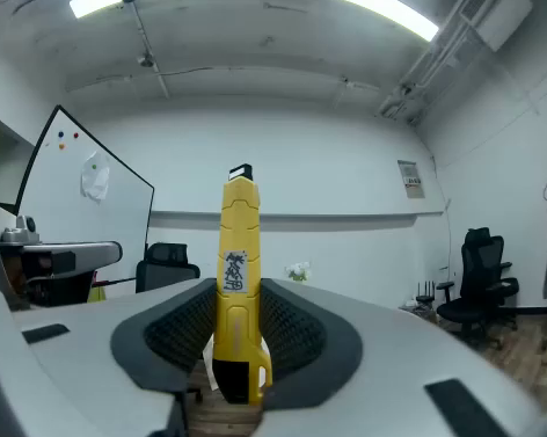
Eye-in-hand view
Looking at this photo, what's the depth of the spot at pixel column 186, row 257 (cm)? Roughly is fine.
116
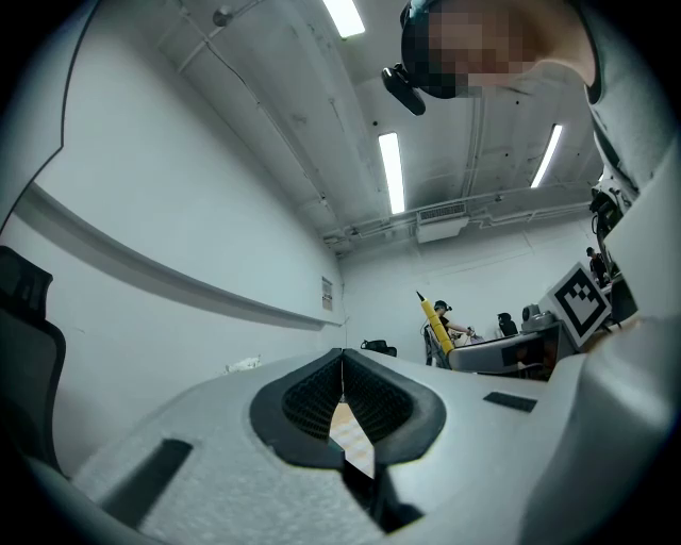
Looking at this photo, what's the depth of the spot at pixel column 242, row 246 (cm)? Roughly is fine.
127
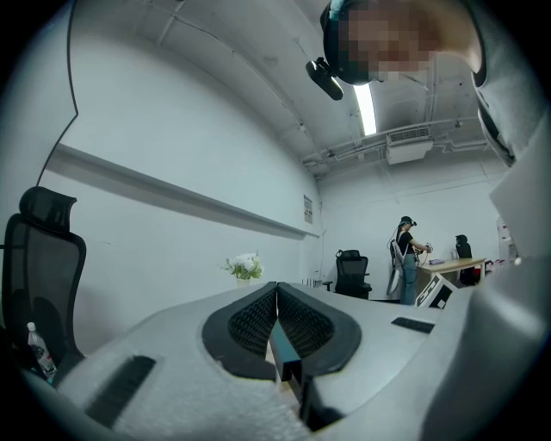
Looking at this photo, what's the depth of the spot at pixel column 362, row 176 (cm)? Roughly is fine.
257
